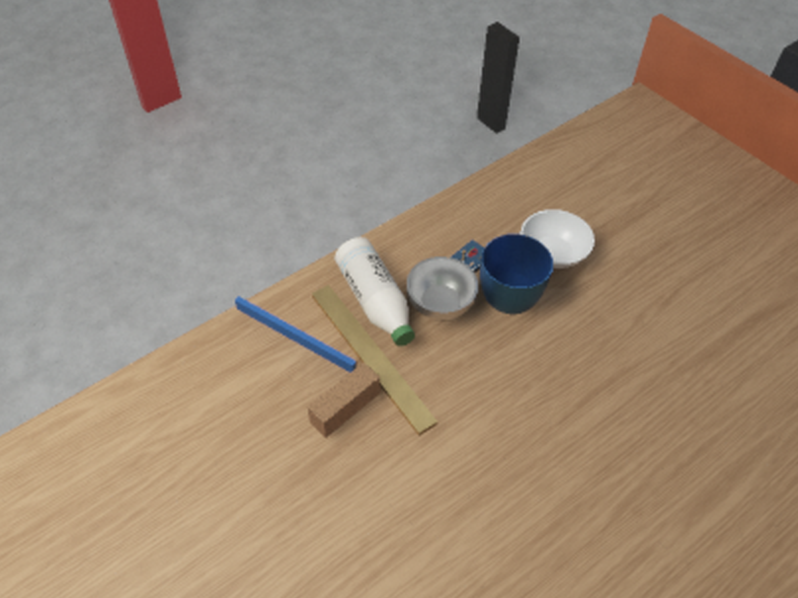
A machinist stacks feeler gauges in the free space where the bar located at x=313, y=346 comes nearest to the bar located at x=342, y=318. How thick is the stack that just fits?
0.012m
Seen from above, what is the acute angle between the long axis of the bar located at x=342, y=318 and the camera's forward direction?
35°
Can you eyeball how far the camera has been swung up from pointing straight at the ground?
37°
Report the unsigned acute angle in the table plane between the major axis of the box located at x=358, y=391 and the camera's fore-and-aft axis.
45°
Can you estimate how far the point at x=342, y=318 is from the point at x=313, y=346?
0.064m
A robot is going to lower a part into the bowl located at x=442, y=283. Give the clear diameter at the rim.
0.091m
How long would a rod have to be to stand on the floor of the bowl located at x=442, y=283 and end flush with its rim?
0.038m
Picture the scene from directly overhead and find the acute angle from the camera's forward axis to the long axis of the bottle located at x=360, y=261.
27°
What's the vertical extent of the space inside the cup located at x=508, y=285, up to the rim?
0.072m
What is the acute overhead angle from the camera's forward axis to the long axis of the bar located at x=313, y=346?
59°
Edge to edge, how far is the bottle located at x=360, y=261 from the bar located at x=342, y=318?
0.013m
